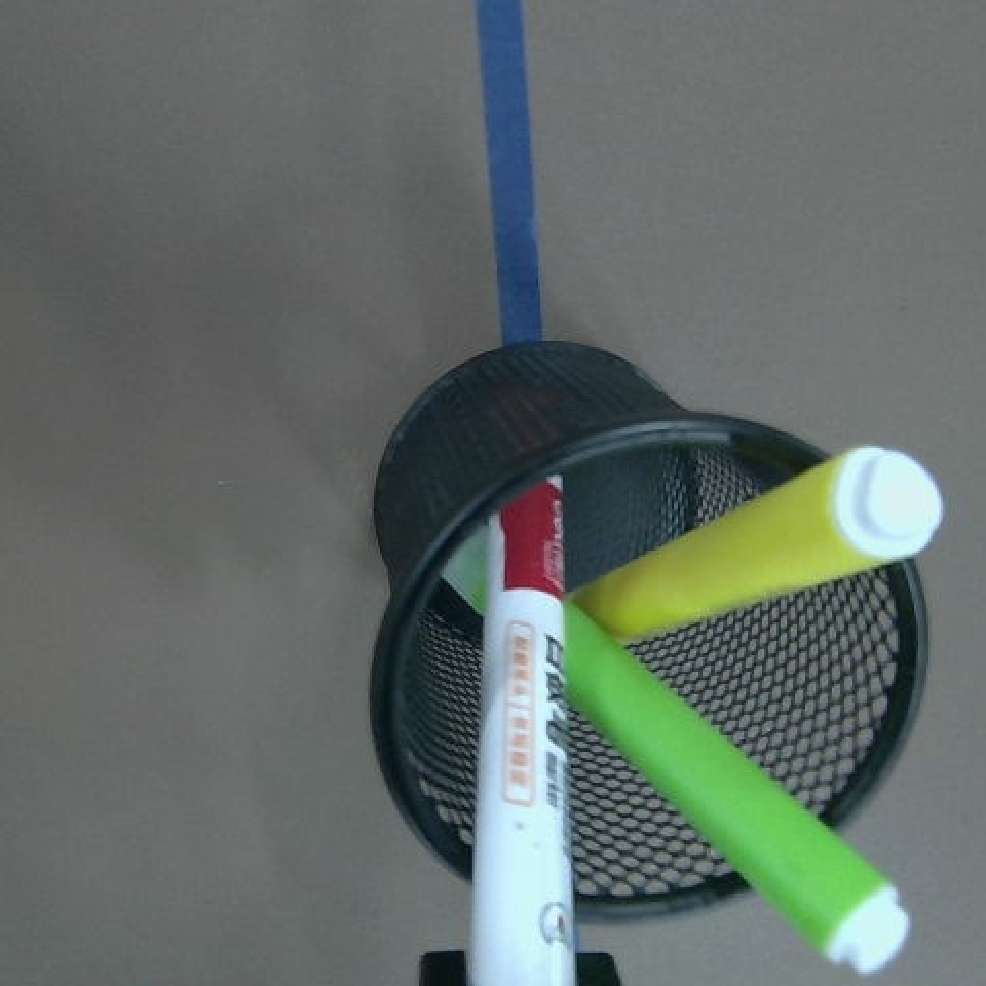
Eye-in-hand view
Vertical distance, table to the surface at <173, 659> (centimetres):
0.0
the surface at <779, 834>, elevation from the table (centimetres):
10.6
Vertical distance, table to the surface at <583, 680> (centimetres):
7.2
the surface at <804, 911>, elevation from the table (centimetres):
11.4
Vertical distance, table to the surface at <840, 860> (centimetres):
11.2
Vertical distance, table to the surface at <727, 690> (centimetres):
5.4
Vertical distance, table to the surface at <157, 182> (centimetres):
0.0
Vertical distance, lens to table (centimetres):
22.5
